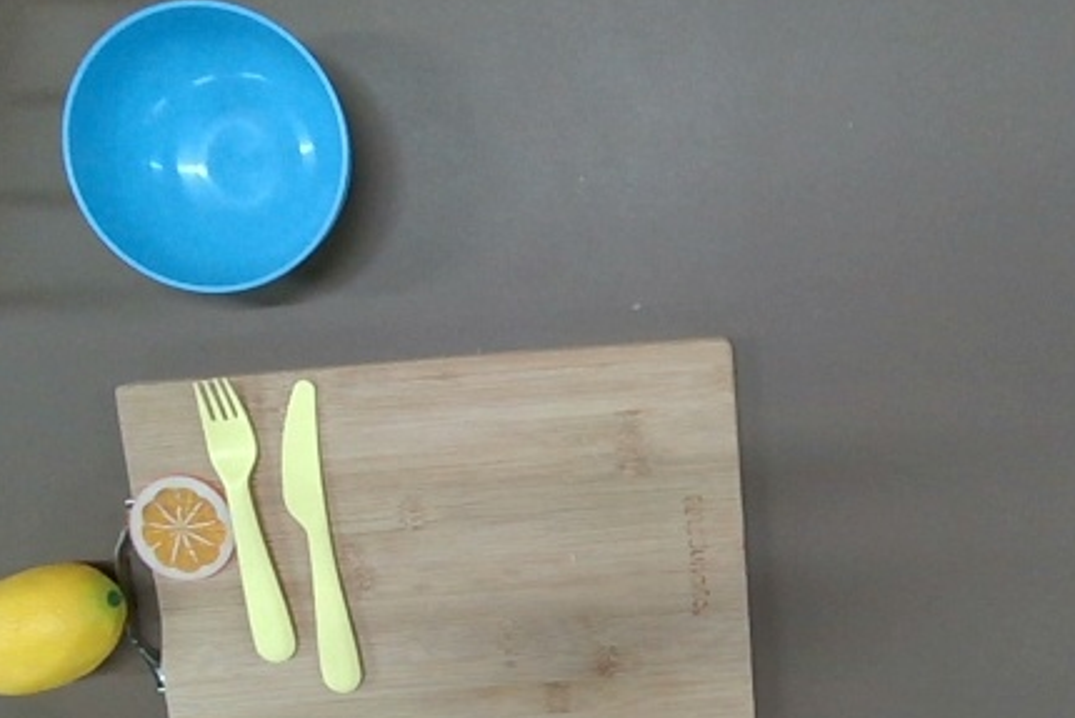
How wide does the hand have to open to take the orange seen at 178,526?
53 mm.

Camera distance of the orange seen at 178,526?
523 mm.

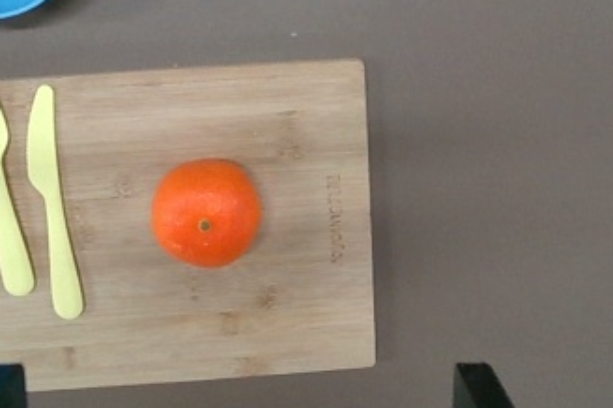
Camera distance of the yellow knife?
519 mm.

